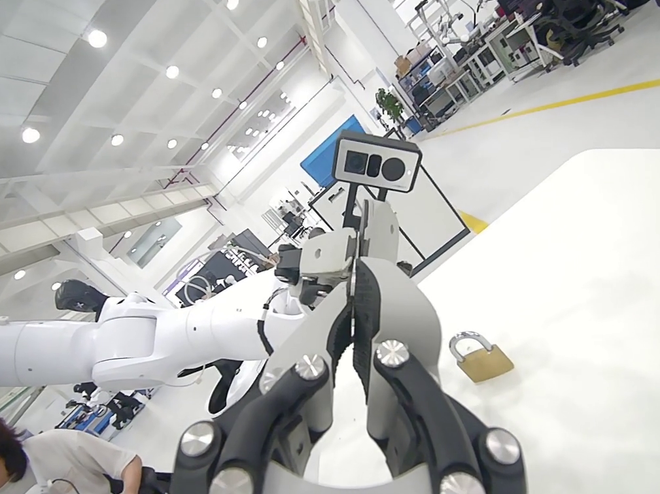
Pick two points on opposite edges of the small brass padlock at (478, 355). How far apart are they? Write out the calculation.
True span ≈ 4.3 cm
Opposite edges: (462, 371), (492, 343)
Apparent span = √((492 − 462)² + (371 − 343)²) = 41 px
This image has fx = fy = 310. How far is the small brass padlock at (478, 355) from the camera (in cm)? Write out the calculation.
Distance from the camera = focal length × true span / apparent span = 310 × 4.3 / 41 = 32.5 cm
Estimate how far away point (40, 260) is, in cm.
388.4
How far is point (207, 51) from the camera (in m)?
4.089
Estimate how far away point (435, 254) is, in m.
2.271
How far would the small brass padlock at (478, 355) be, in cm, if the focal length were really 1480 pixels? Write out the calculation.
Distance from the camera = focal length × true span / apparent span = 1480 × 4.3 / 41 = 155.2 cm
